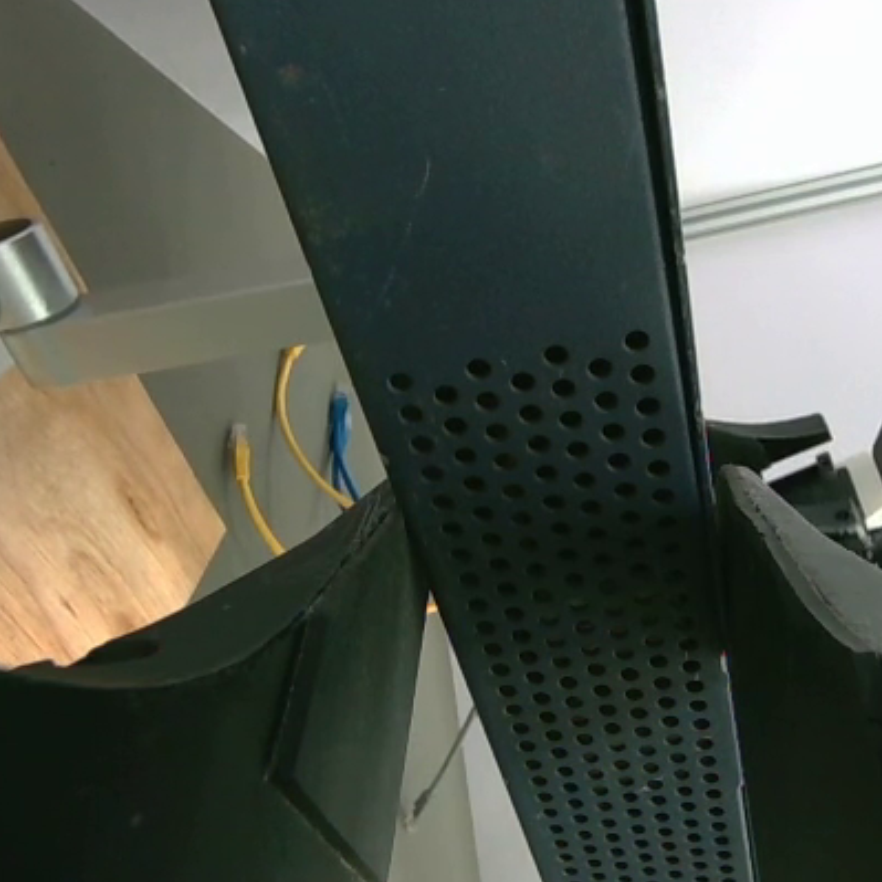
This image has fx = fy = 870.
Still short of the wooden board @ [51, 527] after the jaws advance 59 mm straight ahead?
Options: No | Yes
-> Yes
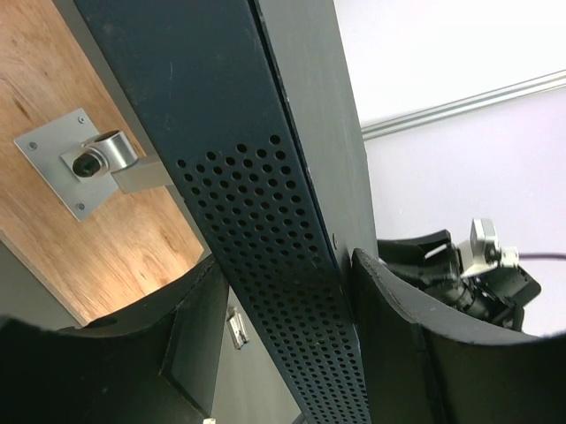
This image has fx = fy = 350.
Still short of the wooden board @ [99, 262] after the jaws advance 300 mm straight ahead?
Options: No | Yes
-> No
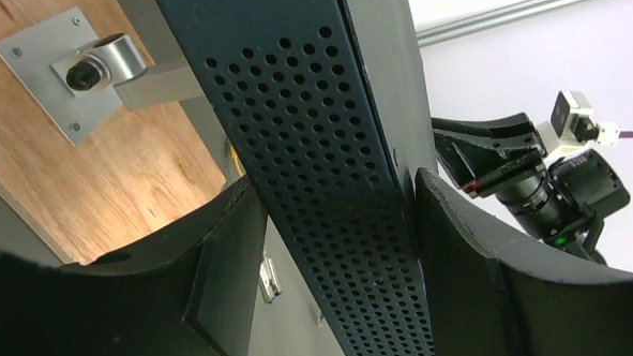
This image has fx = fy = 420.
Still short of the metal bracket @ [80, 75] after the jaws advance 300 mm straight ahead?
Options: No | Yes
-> No
